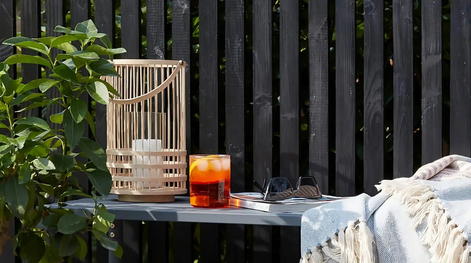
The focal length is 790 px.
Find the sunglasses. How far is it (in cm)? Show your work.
Location: (286, 189)
Edge pixels: (256, 188), (320, 189)
Apparent size = √((320 - 256)² + (189 - 188)²) = 64 px
Physical size ≈ 11.9 cm
Distance = focal length × physical size / apparent size = 790 × 11.9 / 64 = 146.9 cm
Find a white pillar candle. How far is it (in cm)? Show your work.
Location: (147, 160)
Edge pixels: (146, 139), (148, 187)
Apparent size = √((148 - 146)² + (187 - 139)²) = 48 px
Physical size ≈ 9.4 cm
Distance = focal length × physical size / apparent size = 790 × 9.4 / 48 = 154.7 cm
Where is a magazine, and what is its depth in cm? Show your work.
Location: (279, 204)
Edge pixels: (230, 201), (346, 198)
Apparent size = √((346 - 230)² + (201 - 198)²) = 116 px
Physical size ≈ 21.0 cm
Distance = focal length × physical size / apparent size = 790 × 21.0 / 116 = 143.0 cm
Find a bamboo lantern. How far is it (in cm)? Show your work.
Location: (148, 130)
Edge pixels: (146, 200), (148, 59)
Apparent size = √((148 - 146)² + (200 - 59)²) = 141 px
Physical size ≈ 27.9 cm
Distance = focal length × physical size / apparent size = 790 × 27.9 / 141 = 156.3 cm
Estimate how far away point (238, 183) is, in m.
1.670
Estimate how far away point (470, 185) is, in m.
1.337
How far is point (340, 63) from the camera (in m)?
1.622
